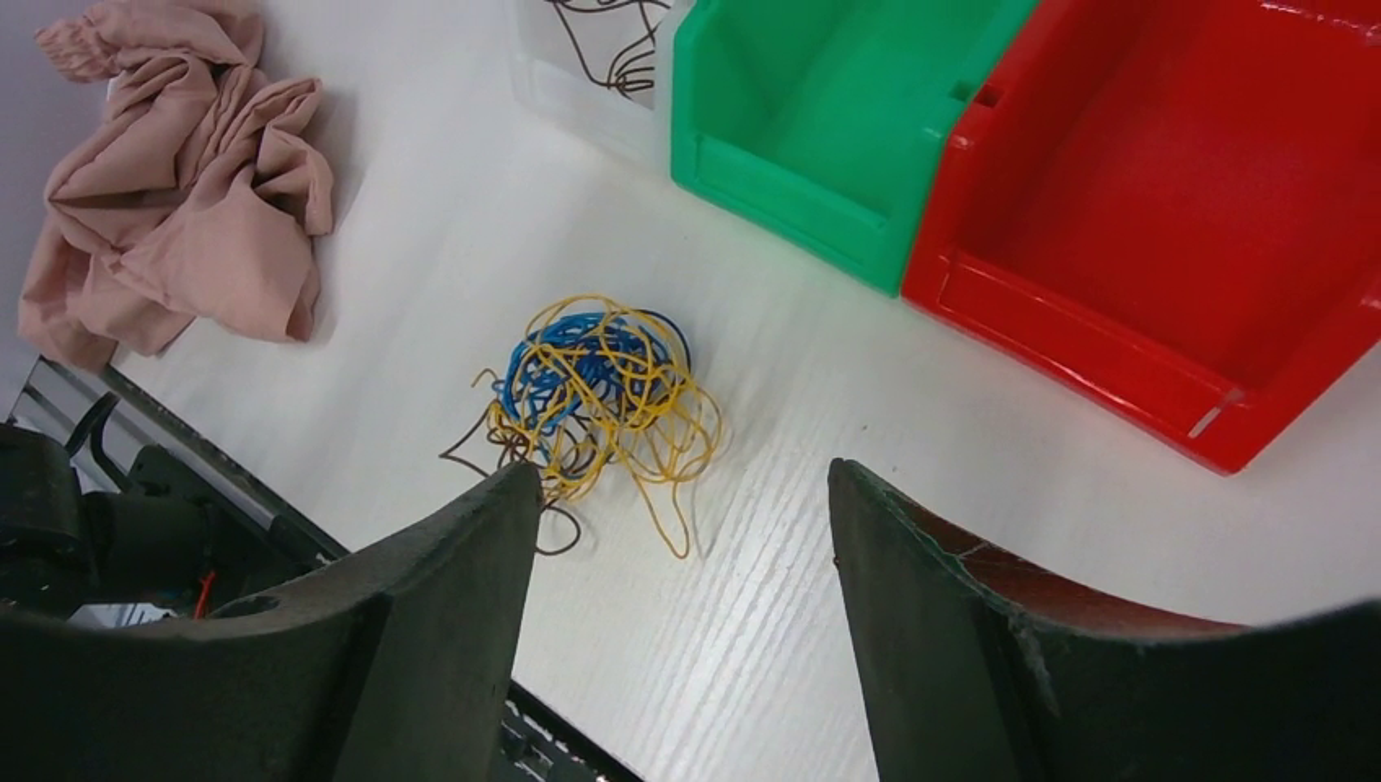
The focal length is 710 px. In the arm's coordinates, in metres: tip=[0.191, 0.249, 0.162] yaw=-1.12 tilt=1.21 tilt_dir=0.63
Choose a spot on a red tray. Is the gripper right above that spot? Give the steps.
Red tray: at (1148, 243)
Spot straight below the gripper: (845, 532)
Offset right in the picture ≈ 0.120 m
Offset up in the picture ≈ 0.101 m
Picture right, in the arm's axes = (cos(yaw), sin(yaw)) = (cos(-1.12), sin(-1.12)) = (0.436, -0.900)
Picture up, in the arm's axes = (-sin(yaw), cos(yaw)) = (0.900, 0.436)
Move = offset right · picture right + offset up · picture up = 0.120 · (0.436, -0.900) + 0.101 · (0.900, 0.436) = (0.143, -0.064) m
Goal = tip + move = (0.191, 0.249) + (0.143, -0.064) = (0.334, 0.185) m
Distance to move = √(0.143² + (-0.064)²) = 0.157 m
Lined up (within 0.02 m)? 0.157 ≥ 0.02, so no
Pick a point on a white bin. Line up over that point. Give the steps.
White bin: at (591, 44)
Spot straight below the gripper: (845, 532)
Offset right in the picture ≈ -0.129 m
Offset up in the picture ≈ 0.282 m
Picture right, in the arm's axes = (cos(yaw), sin(yaw)) = (cos(-1.12), sin(-1.12)) = (0.436, -0.900)
Picture up, in the arm's axes = (-sin(yaw), cos(yaw)) = (0.900, 0.436)
Move = offset right · picture right + offset up · picture up = -0.129 · (0.436, -0.900) + 0.282 · (0.900, 0.436) = (0.198, 0.239) m
Goal = tip + move = (0.191, 0.249) + (0.198, 0.239) = (0.389, 0.488) m
Distance to move = √(0.198² + 0.239²) = 0.310 m
Lined up to begin with (within 0.02 m)? 0.310 ≥ 0.02, so no
